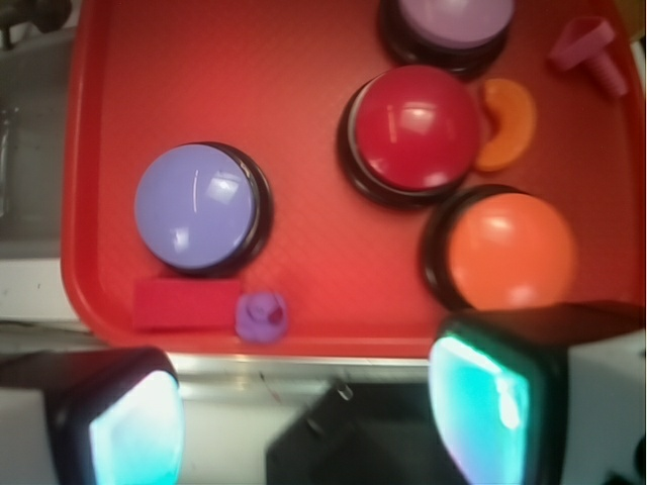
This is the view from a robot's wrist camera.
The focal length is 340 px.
Find the red block and give the pixel. (Use None if it's out of view.)

(x=188, y=302)

what's the real distance the spot at (x=352, y=368) to the spot at (x=358, y=259)
Use inches.

2.6

what is distance of the tiny purple duck to the camera
Use inches. (Use None if it's out of view.)

7.3

the depth at the spot at (x=335, y=271) (inches)?

8.2

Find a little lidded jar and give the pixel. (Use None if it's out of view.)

None

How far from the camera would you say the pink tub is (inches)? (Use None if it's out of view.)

None

Using depth, how far is the spot at (x=584, y=238) from the purple button at (x=194, y=206) (inches)? (Use None if it's out of view.)

9.7

